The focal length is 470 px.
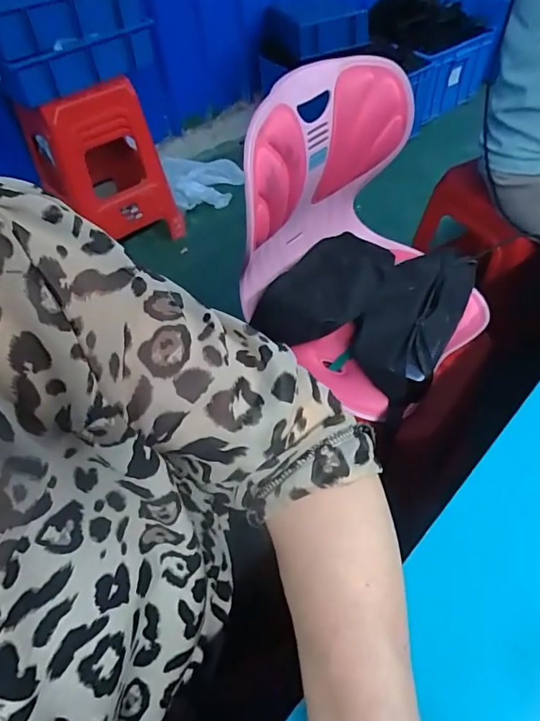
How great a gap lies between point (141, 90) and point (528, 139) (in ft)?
3.480

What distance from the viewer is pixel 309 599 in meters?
0.245

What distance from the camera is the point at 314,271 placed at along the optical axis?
682mm

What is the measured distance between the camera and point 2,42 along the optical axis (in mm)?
1079

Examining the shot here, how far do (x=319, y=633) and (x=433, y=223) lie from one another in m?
1.095

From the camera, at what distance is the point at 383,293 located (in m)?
0.669

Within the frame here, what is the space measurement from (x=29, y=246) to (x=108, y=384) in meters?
0.066

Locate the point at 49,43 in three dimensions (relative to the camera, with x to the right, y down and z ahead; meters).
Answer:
(-0.533, -0.768, 1.140)

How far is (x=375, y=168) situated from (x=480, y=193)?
1.462ft

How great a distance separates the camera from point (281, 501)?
0.271 m

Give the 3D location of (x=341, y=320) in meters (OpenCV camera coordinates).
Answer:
(0.102, -0.057, 0.658)

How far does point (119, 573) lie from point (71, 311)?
0.144 m

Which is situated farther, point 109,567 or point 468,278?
point 468,278

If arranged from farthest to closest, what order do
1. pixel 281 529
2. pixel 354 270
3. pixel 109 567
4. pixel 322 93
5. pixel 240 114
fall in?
pixel 240 114 → pixel 354 270 → pixel 322 93 → pixel 281 529 → pixel 109 567

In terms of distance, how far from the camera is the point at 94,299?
0.206m

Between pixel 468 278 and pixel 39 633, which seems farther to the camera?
pixel 468 278

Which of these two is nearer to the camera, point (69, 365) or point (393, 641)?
point (69, 365)

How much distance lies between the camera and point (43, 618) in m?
0.221

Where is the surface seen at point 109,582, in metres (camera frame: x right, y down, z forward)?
(-0.083, 0.116, 0.245)

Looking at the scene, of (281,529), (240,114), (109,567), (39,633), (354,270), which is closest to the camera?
(39,633)

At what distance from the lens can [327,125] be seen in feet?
1.971

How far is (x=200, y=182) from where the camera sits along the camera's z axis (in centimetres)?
185.3

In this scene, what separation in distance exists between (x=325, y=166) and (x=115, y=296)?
21.93 inches
